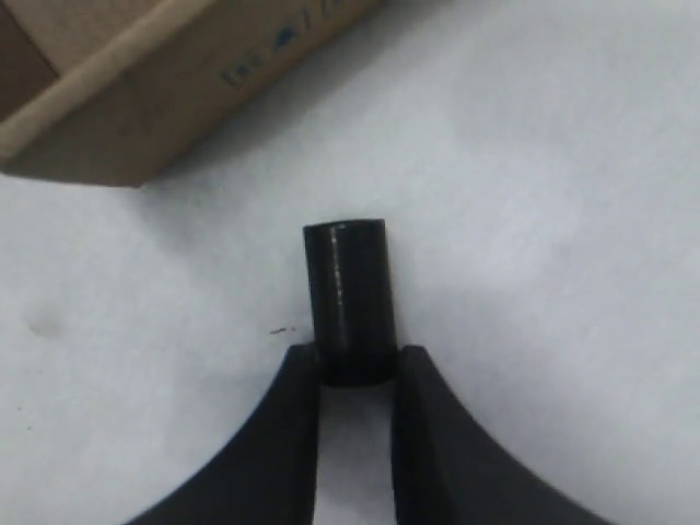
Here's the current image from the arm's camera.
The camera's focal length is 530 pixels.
Need depth of the black sleeve from the camera. Round it. -> 11 cm
What's the end-to-end length of the black sleeve? Round it. -> 3 cm
How wide is the black sleeve where the fingers would close on it? Round it. -> 2 cm
